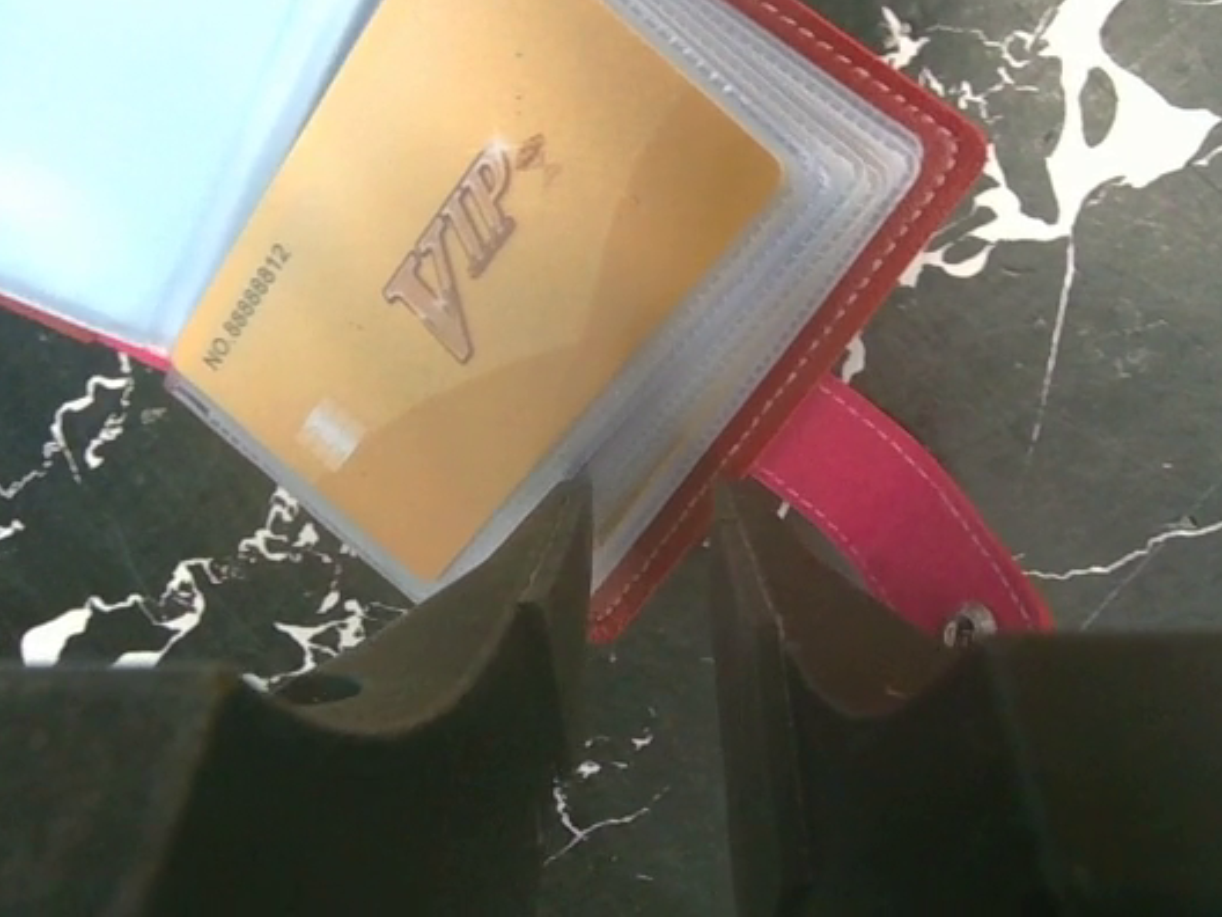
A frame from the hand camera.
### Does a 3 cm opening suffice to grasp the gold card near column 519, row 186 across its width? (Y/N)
N.

